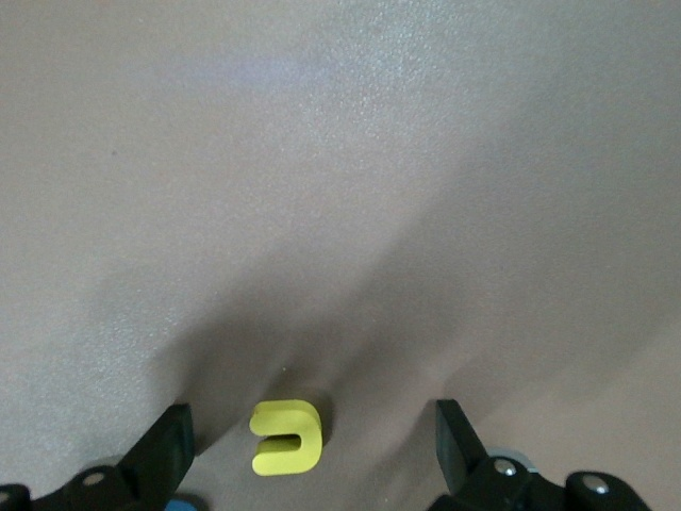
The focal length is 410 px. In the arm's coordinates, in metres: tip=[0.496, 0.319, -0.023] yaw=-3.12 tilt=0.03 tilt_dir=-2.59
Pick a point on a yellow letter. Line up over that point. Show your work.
Yellow letter: pixel (285, 438)
Spot straight below the gripper: (315, 407)
Offset right in the image ~ -0.010 m
Offset up in the image ~ -0.003 m
Image right, in the arm's axes = (cos(yaw), sin(yaw)) = (cos(-3.12), sin(-3.12)) = (-1.000, -0.022)
Image up, in the arm's axes = (-sin(yaw), cos(yaw)) = (0.022, -1.000)
Move = offset right * image right + offset up * image up = -0.010 * (-1.000, -0.022) + (-0.003) * (0.022, -1.000) = (0.010, 0.003) m
New position = tip + move = (0.496, 0.319) + (0.010, 0.003) = (0.506, 0.322) m
Length of the move = sqrt(0.010**2 + 0.003**2) = 0.010 m
Already lined up (within 0.02 m)? 0.010 < 0.02, so yes
